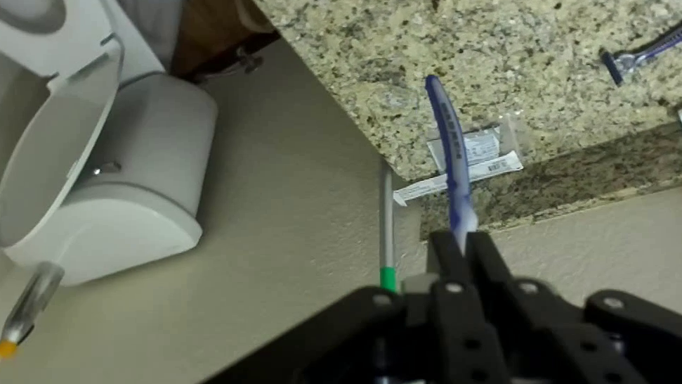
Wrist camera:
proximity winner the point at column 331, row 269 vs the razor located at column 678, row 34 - The razor located at column 678, row 34.
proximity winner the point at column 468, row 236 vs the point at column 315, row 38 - The point at column 468, row 236.
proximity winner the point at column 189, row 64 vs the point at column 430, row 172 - The point at column 430, row 172.
